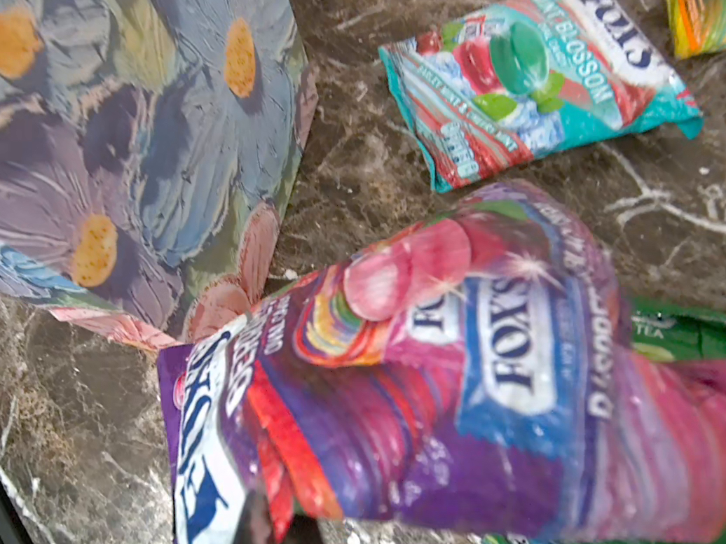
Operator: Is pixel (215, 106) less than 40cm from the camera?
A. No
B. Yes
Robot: B
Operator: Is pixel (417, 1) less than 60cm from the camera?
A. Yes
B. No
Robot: A
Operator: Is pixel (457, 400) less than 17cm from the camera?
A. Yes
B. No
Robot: A
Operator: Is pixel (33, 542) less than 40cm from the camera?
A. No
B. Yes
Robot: B
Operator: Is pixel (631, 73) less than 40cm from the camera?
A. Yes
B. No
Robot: A
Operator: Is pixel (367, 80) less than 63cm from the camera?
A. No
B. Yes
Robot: B
